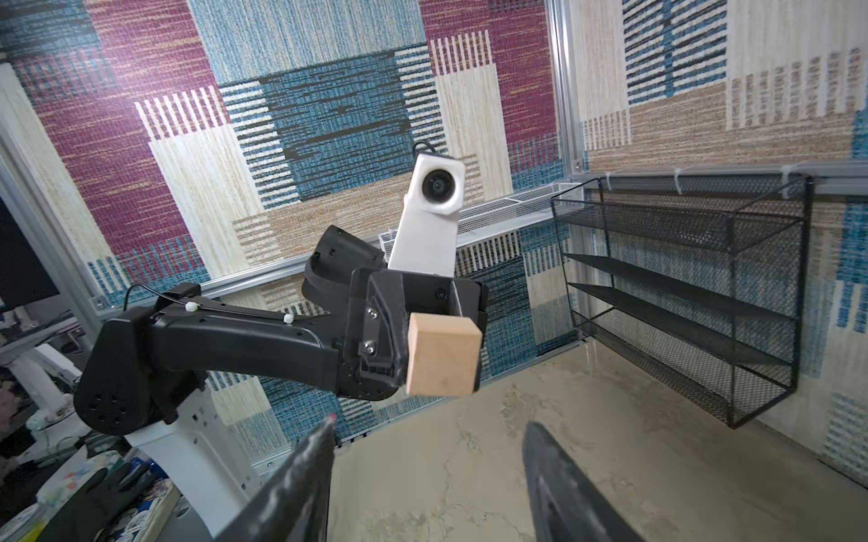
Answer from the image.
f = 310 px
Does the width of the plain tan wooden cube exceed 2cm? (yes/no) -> Yes
